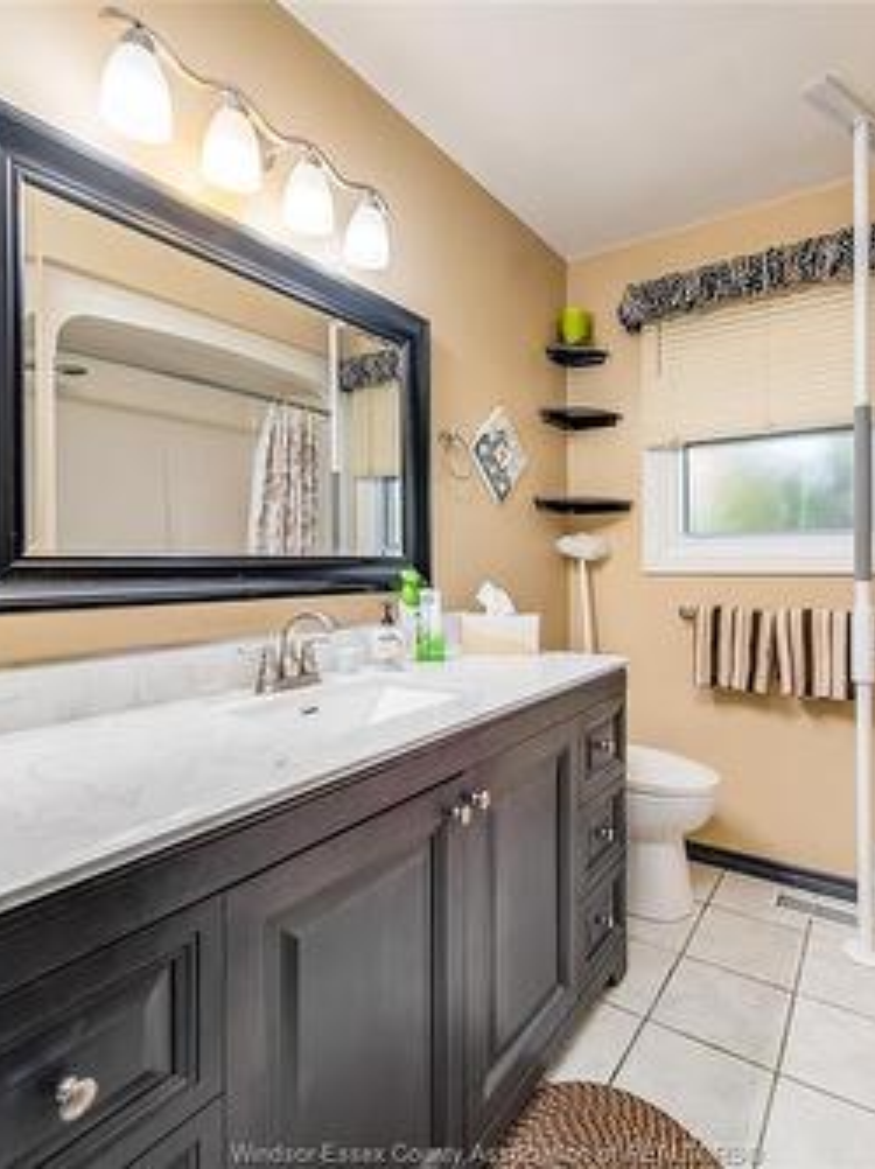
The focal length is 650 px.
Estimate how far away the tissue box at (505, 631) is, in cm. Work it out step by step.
Edges: (460, 633), (540, 634)
Physical size ≈ 22.6 cm
Size in the image = sqrt((540 - 460)^2 + (634 - 633)^2) = 80 px
Depth = focal length * physical size / size in the image = 650 * 22.6 / 80 = 183.6 cm
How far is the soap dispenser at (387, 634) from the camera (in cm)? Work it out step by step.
Edges: (390, 600), (390, 668)
Physical size ≈ 17.2 cm
Size in the image = 668 - 600 = 68 px
Depth = focal length * physical size / size in the image = 650 * 17.2 / 68 = 164.4 cm
